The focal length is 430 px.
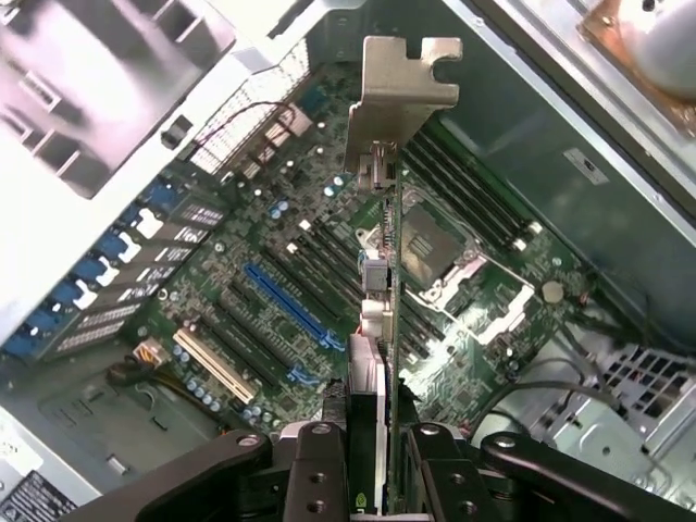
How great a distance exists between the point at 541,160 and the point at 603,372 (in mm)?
220

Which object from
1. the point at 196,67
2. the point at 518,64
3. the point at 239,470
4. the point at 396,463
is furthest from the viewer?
the point at 196,67

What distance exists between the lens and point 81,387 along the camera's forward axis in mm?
288

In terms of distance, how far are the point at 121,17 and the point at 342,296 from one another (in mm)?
297

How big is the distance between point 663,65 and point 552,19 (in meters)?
0.11

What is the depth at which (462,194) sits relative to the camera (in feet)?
1.24

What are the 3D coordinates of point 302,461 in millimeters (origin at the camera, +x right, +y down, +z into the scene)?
(-9, 41, 88)

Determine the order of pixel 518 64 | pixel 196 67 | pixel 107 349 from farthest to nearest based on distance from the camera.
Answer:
pixel 196 67 > pixel 107 349 > pixel 518 64

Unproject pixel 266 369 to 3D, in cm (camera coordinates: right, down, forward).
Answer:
(-7.0, 9.1, 37.6)

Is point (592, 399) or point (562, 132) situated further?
point (592, 399)

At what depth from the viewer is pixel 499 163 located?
36.0 centimetres

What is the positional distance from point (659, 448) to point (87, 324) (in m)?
0.42

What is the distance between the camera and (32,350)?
0.864 ft

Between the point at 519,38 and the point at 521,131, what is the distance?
2.76 inches

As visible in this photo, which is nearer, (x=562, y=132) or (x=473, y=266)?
(x=562, y=132)

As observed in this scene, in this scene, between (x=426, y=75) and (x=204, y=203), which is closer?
(x=426, y=75)

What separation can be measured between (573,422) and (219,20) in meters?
0.45

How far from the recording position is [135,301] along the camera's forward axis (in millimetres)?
346

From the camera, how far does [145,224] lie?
0.880 feet

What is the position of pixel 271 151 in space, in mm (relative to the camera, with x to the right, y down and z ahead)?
(-64, -96, 360)

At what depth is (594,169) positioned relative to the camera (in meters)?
0.25

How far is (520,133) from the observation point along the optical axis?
0.29 m

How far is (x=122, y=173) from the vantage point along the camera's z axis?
22.3cm
